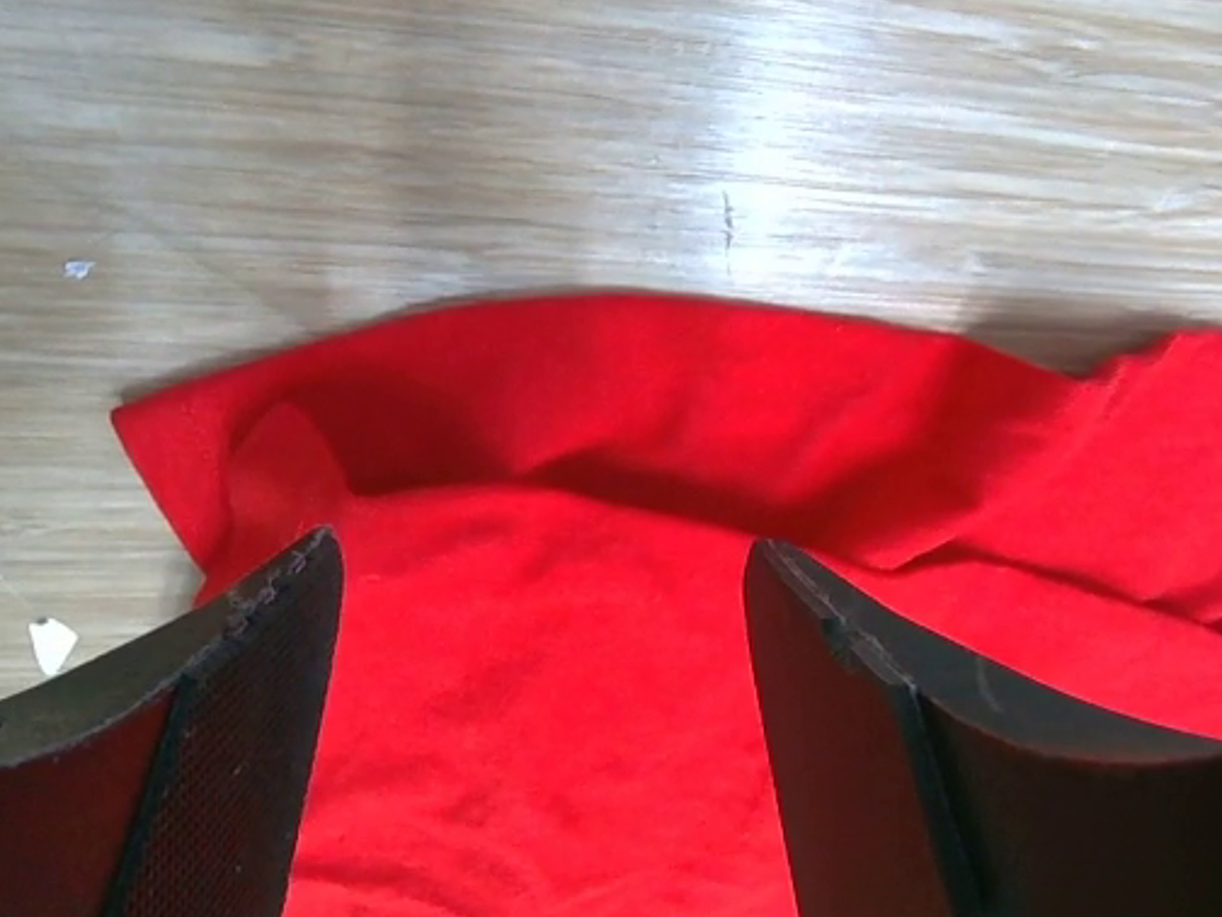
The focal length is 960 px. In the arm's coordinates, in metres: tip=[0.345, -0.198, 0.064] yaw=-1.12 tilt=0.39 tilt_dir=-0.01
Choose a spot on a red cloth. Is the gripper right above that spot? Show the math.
Red cloth: pixel (539, 833)
Going straight down, the gripper lands at: (511, 415)
Offset right in the picture ≈ 0.001 m
Offset up in the picture ≈ -0.114 m
Picture right, in the arm's axes = (cos(yaw), sin(yaw)) = (cos(-1.12), sin(-1.12)) = (0.436, -0.900)
Picture up, in the arm's axes = (-sin(yaw), cos(yaw)) = (0.900, 0.436)
Move = offset right × picture right + offset up × picture up = 0.001 × (0.436, -0.900) + (-0.114) × (0.900, 0.436) = (-0.102, -0.051) m
Target = tip + move = (0.345, -0.198) + (-0.102, -0.051) = (0.243, -0.249) m
Length of the move = √((-0.102)² + (-0.051)²) = 0.114 m
Lined up (within 0.02 m)? 0.114 ≥ 0.02, so no
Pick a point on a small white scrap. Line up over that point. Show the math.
Small white scrap: pixel (54, 639)
Going straight down, the gripper lands at: (511, 415)
Offset right in the picture ≈ -0.101 m
Offset up in the picture ≈ -0.050 m
Picture right, in the arm's axes = (cos(yaw), sin(yaw)) = (cos(-1.12), sin(-1.12)) = (0.436, -0.900)
Picture up, in the arm's axes = (-sin(yaw), cos(yaw)) = (0.900, 0.436)
Move = offset right × picture right + offset up × picture up = -0.101 × (0.436, -0.900) + (-0.050) × (0.900, 0.436) = (-0.089, 0.069) m
Target = tip + move = (0.345, -0.198) + (-0.089, 0.069) = (0.256, -0.129) m
Length of the move = √((-0.089)² + 0.069²) = 0.113 m
Already lined up (within 0.02 m)? 0.113 ≥ 0.02, so no
